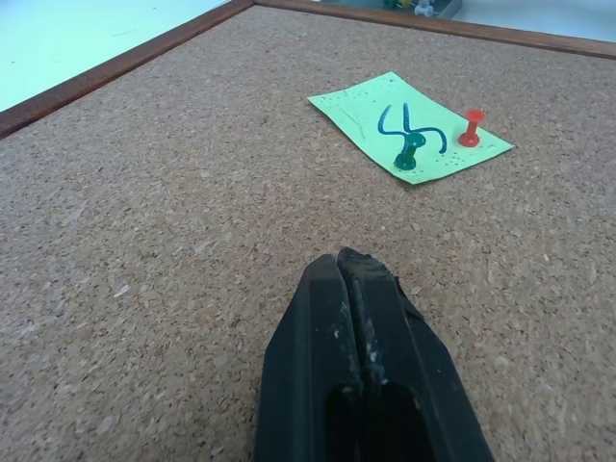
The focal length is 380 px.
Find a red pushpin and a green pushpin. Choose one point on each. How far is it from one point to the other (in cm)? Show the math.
Red pushpin: pixel (470, 126), depth ≈ 14.6 cm
Green pushpin: pixel (410, 153), depth ≈ 14.4 cm
Offset in the image plane ≈ 2.6 cm
Depth offset = 14.6 - 14.4 = 0.2 cm
Total distance = sqrt(offset in the image plane^2 + depth offset^2) = sqrt(2.6^2 + 0.2^2) = 2.6 cm
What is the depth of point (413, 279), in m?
0.107
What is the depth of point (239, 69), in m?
0.202
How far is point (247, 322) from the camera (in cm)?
9.9
